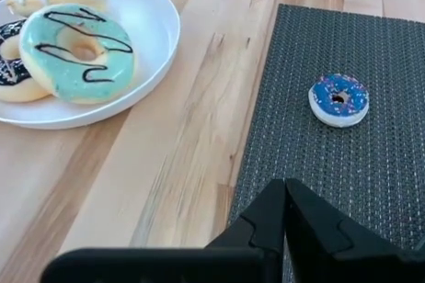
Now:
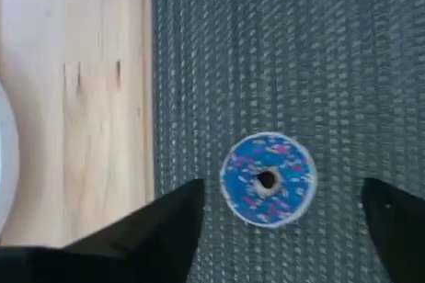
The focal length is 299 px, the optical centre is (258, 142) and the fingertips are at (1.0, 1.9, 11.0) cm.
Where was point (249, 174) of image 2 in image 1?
[331, 88]
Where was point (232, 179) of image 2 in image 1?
[320, 88]
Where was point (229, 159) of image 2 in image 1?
[319, 79]
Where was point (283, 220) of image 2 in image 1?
[350, 116]
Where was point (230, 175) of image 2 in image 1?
[319, 86]
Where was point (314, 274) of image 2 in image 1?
[361, 167]
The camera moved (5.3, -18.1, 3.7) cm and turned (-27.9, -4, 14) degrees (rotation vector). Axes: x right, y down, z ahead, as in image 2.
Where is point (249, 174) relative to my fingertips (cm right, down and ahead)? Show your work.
In image 1: (331, 88)
Lens distortion: small
Corrected for the turn = (331, 88) rotated by (27.9, 4, -14) degrees = (336, -122)
Disparity in y = -122 - 174 = -296 px
Pixels from centre = -122 - 142 = -264 px
Depth = (focal length * move down - pixels from centre * move ahead) / disparity = (299 * (-18.1) - (-264) * 3.7) / (-296) = (-5411.9 - (-976.8)) / (-296) = -4435.1 / (-296) = 15.0 cm
Right of the camera = (x - centre x) * depth / focal length = (249 - 258) * 15.0 / 299 = -0.5 cm
Down from the camera = (y - centre y) * depth / focal length = (174 - 142) * 15.0 / 299 = 1.6 cm
From the fingertips = (right, down, depth) - fingertips = (-0.5, 1.6, 15.0) - (1.0, 1.9, 11.0) = (-1.5, -0.3, 4.0) cm
Would closing now pinch that exact spot? no
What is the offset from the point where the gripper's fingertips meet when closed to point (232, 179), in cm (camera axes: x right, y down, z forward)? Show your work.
In image 1: (320, 88)
Lens distortion: small
Corrected for the turn = (320, 88) rotated by (27.9, 4, -14) degrees = (321, -117)
Disparity in y = -117 - 179 = -296 px
Pixels from centre = -117 - 142 = -259 px
Depth = (focal length * move down - pixels from centre * move ahead) / disparity = (299 * (-18.1) - (-259) * 3.7) / (-296) = (-5411.9 - (-958.3)) / (-296) = -4453.6 / (-296) = 15.0 cm
Right of the camera = (x - centre x) * depth / focal length = (232 - 258) * 15.0 / 299 = -1.3 cm
Down from the camera = (y - centre y) * depth / focal length = (179 - 142) * 15.0 / 299 = 1.9 cm
From the fingertips = (right, down, depth) - fingertips = (-1.3, 1.9, 15.0) - (1.0, 1.9, 11.0) = (-2.3, 0.0, 4.0) cm
Would closing now pinch that exact spot? no
